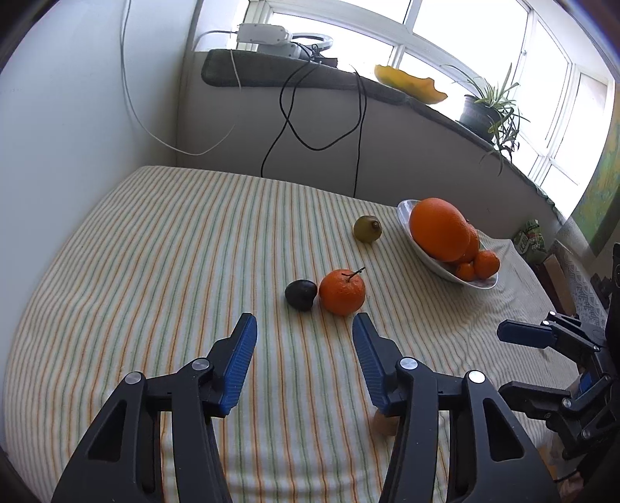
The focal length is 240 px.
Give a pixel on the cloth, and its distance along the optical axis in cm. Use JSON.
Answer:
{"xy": [155, 252], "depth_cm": 18.6}

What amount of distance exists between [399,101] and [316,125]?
0.189m

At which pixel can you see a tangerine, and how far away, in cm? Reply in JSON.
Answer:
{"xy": [342, 292], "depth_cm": 17.6}

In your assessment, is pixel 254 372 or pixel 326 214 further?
pixel 326 214

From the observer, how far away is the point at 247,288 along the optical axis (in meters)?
0.189

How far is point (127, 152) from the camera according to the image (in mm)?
253

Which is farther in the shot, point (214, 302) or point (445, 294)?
point (445, 294)

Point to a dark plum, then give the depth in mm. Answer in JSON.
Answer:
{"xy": [300, 295], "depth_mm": 180}

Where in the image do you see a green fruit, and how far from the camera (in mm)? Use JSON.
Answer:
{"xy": [367, 229], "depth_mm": 259}

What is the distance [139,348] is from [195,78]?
47.7cm

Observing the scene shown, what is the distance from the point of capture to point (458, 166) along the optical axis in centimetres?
50.1

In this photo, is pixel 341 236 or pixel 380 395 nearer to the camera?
pixel 380 395

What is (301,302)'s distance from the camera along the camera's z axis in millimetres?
181

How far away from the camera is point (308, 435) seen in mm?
115

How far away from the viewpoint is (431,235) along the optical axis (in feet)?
0.724

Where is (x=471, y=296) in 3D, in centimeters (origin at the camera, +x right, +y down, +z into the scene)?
(22.0, 5.1, 25.7)

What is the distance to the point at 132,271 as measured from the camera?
0.166 m

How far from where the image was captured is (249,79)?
1.153 feet

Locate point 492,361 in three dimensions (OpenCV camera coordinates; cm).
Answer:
(20.2, 11.3, 18.0)

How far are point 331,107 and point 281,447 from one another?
0.513m

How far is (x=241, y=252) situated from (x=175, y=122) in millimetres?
385
